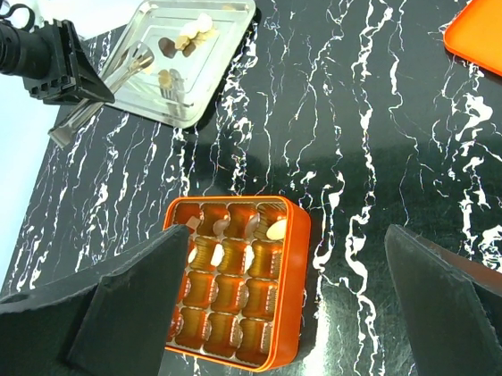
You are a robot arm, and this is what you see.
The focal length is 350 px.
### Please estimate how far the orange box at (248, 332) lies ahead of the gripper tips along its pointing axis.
4.9 centimeters.

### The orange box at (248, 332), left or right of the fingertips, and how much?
Left by 4.4 centimeters.

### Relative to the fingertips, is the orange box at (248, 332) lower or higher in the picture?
Lower.

